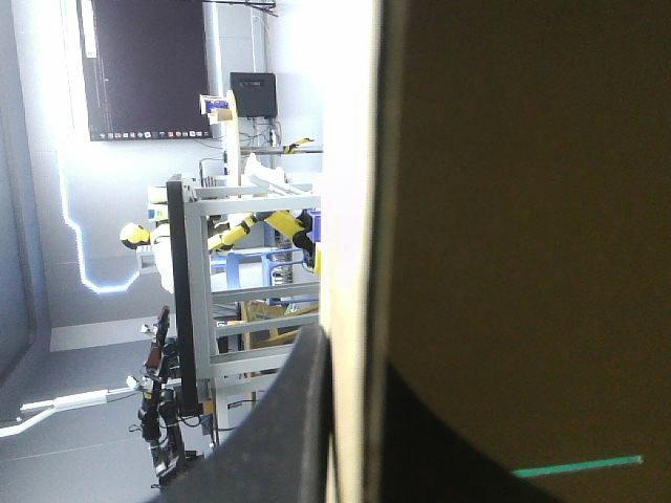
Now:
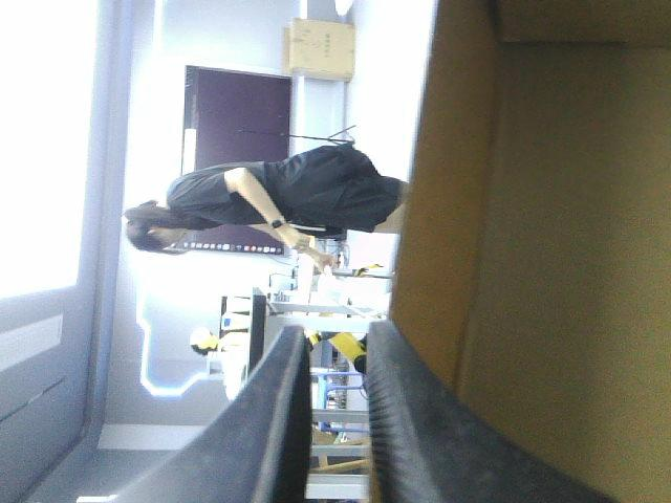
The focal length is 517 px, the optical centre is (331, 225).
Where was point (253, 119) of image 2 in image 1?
out of view
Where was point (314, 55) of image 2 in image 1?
out of view
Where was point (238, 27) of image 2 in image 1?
out of view
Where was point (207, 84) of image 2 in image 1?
out of view
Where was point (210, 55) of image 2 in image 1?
out of view
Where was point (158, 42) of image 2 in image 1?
out of view
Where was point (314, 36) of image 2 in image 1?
out of view
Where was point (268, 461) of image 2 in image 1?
on the gripper
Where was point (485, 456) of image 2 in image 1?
on the gripper
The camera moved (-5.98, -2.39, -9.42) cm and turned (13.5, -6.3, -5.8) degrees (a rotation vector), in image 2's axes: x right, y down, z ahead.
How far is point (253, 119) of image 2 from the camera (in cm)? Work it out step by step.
In image 1: out of view, so can't triangulate
Depth by eye ≈ 449.5 cm
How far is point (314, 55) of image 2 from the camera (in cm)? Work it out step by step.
In image 1: out of view, so can't triangulate
Depth by eye ≈ 460.3 cm
